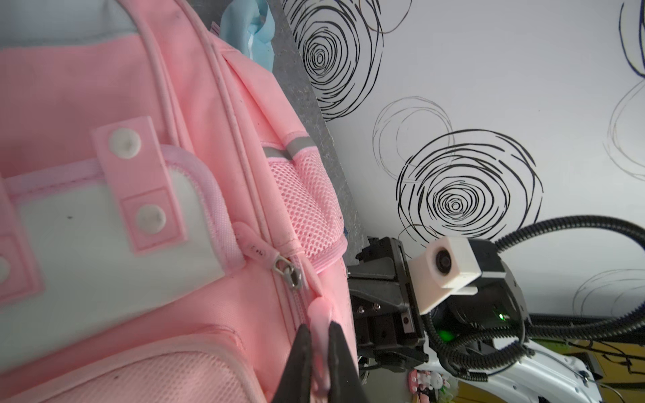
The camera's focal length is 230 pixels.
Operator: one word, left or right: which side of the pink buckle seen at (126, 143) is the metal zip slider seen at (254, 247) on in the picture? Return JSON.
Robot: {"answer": "right"}
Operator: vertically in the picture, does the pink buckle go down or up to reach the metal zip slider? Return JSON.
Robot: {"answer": "down"}
